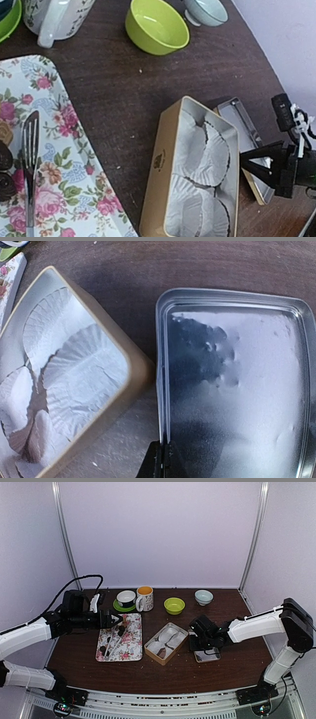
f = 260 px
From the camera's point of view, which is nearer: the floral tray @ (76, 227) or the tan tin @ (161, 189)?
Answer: The floral tray
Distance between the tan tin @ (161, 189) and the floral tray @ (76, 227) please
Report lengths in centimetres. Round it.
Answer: 10cm
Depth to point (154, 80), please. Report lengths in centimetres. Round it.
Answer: 40cm
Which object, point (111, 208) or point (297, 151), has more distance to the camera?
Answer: Point (297, 151)
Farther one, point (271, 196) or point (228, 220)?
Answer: Point (271, 196)
